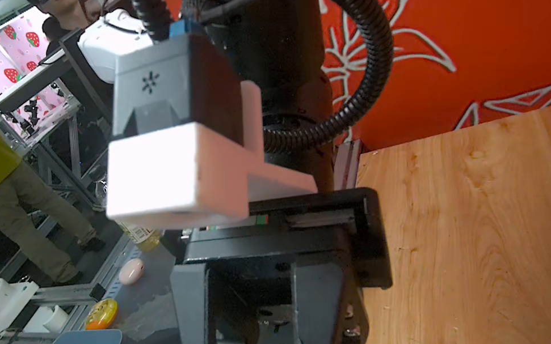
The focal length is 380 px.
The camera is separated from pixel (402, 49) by 0.627 m.
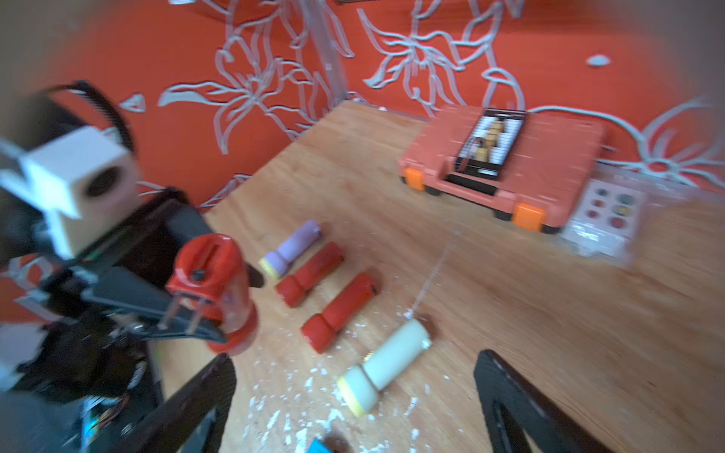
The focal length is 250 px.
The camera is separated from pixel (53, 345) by 0.326 m.
